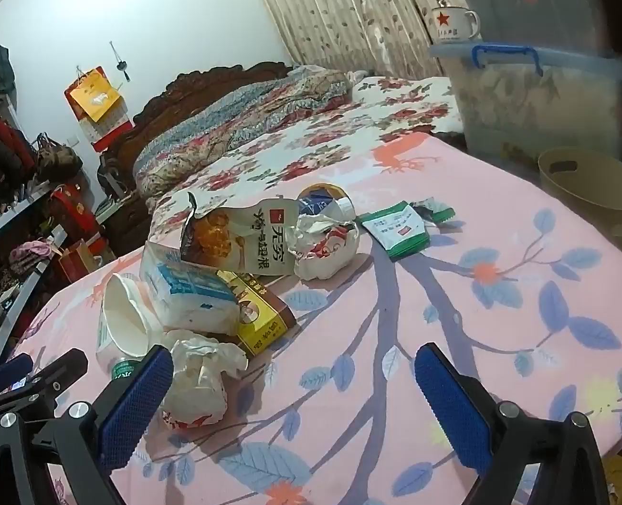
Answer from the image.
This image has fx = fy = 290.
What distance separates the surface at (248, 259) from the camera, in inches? 11.3 inches
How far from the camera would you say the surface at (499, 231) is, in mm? 259 millimeters
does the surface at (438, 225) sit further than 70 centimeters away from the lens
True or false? false
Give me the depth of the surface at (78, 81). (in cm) 148.2 centimeters
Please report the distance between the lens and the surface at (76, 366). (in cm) 13.5 centimeters
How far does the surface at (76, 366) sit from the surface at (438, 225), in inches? 13.8 inches
